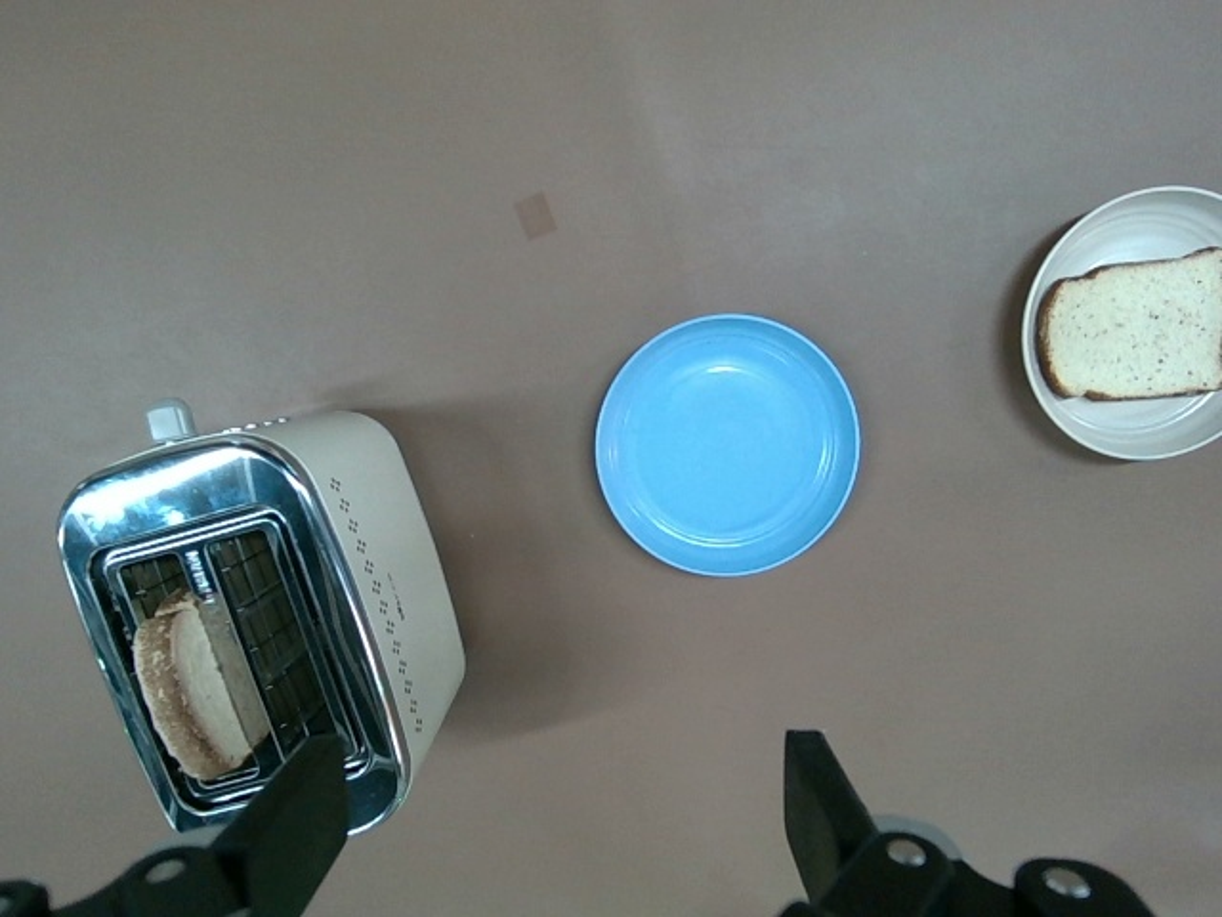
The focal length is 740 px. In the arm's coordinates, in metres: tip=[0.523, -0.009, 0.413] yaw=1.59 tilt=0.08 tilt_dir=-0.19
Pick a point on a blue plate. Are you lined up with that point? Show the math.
Blue plate: pixel (728, 440)
Where the gripper would land: (612, 458)
Error right in the image ≈ 0.089 m
Error up in the image ≈ 0.011 m
Image right, in the arm's axes = (cos(yaw), sin(yaw)) = (cos(1.59), sin(1.59)) = (-0.019, 1.000)
Image up, in the arm's axes = (-sin(yaw), cos(yaw)) = (-1.000, -0.019)
Move = error right × image right + error up × image up = 0.089 × (-0.019, 1.000) + 0.011 × (-1.000, -0.019) = (-0.013, 0.089) m
Target = tip + move = (0.523, -0.009) + (-0.013, 0.089) = (0.510, 0.080) m
Length of the move = √((-0.013)² + 0.089²) = 0.090 m
Lined up (within 0.02 m)? 0.090 ≥ 0.02, so no
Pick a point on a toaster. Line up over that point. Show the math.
Toaster: pixel (287, 520)
Where the gripper would land: (612, 458)
Error right in the image ≈ -0.175 m
Error up in the image ≈ -0.004 m
Image right, in the arm's axes = (cos(yaw), sin(yaw)) = (cos(1.59), sin(1.59)) = (-0.019, 1.000)
Image up, in the arm's axes = (-sin(yaw), cos(yaw)) = (-1.000, -0.019)
Move = error right × image right + error up × image up = -0.175 × (-0.019, 1.000) + (-0.004) × (-1.000, -0.019) = (0.007, -0.175) m
Target = tip + move = (0.523, -0.009) + (0.007, -0.175) = (0.530, -0.184) m
Length of the move = √(0.007² + (-0.175)²) = 0.175 m
Lined up before the move (within 0.02 m)? 0.175 ≥ 0.02, so no
